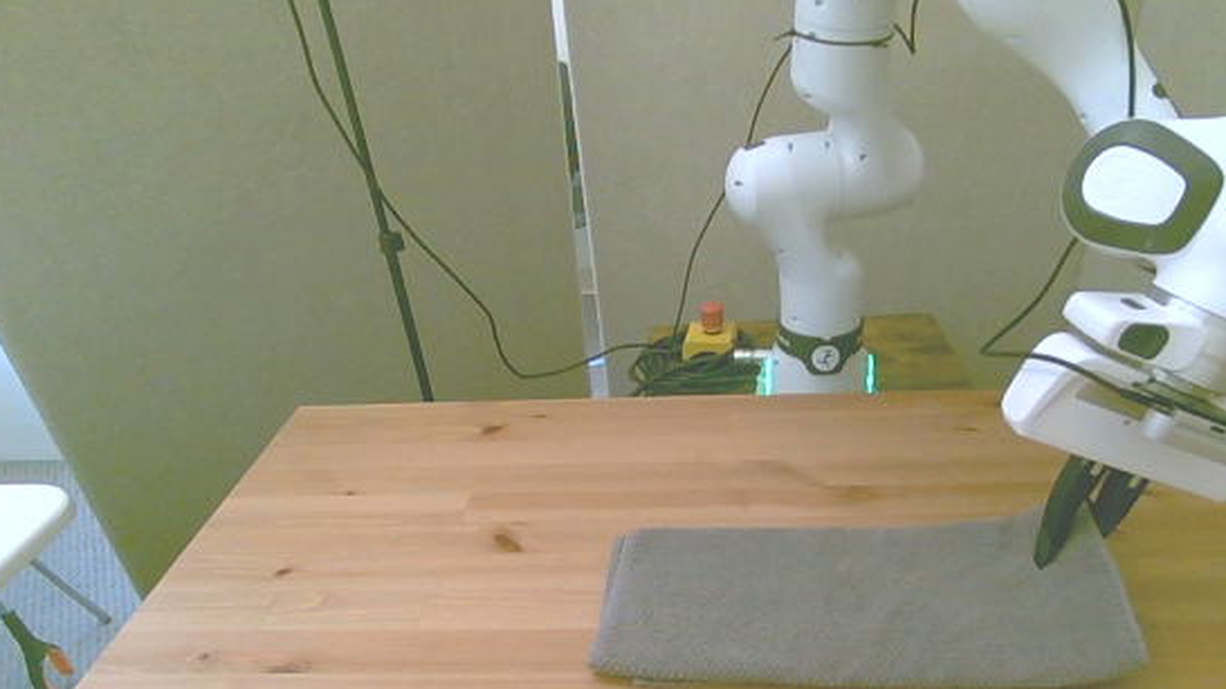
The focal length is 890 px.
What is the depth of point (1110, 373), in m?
0.608
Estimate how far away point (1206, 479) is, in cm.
65.7
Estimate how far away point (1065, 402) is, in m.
0.618
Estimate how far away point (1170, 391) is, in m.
0.609
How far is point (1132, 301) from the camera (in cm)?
61.6
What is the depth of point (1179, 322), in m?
0.583
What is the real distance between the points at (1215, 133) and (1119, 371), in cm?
16.3
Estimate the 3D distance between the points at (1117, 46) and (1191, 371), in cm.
29.6
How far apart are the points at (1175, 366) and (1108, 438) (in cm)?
6.9
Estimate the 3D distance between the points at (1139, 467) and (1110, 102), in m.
0.305
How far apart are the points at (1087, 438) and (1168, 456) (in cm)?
6.7
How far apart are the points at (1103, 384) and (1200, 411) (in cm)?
7.8
